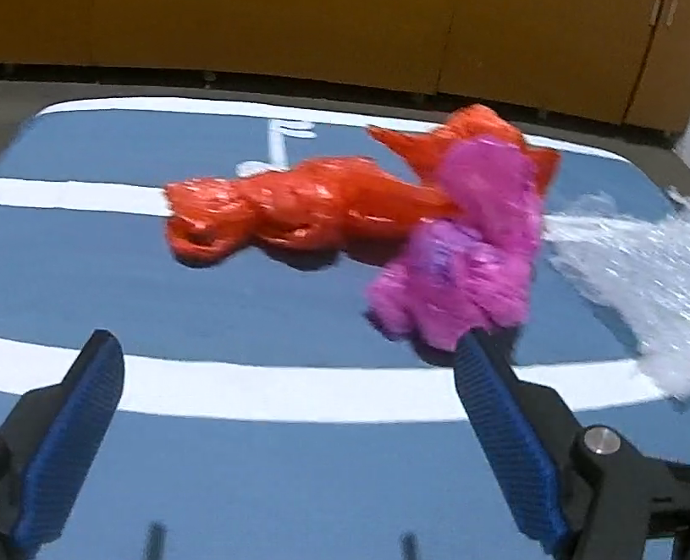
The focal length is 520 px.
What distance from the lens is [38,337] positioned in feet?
0.661

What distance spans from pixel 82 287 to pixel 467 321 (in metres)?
0.180

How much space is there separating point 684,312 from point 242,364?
0.245 m

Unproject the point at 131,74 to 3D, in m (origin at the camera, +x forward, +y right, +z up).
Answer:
(1.510, -0.699, 0.666)

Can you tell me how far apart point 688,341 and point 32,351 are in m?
0.345

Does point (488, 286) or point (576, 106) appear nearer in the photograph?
point (488, 286)

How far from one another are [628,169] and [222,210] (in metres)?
0.384

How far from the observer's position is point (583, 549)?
0.059 meters

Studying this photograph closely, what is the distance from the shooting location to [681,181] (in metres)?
1.642

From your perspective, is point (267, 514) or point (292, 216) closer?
point (267, 514)

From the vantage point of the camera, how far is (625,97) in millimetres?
1667

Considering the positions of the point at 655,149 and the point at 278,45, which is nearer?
the point at 278,45

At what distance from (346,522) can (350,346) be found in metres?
0.085

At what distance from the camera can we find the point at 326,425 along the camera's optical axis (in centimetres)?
20.1

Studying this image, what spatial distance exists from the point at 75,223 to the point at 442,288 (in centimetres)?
19.7

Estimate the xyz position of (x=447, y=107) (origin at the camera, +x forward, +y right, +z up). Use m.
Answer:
(1.696, 0.362, 0.584)

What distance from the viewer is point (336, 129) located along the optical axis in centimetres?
38.9

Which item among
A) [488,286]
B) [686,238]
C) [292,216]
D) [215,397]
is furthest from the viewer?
[686,238]

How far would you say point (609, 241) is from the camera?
314 mm

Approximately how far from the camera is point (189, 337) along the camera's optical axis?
220 mm

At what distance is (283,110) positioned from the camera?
0.397 m

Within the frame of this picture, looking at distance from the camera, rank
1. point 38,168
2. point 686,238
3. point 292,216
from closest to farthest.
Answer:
1. point 292,216
2. point 38,168
3. point 686,238

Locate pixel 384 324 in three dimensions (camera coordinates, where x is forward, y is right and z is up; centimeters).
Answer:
(24.3, 1.9, -2.1)
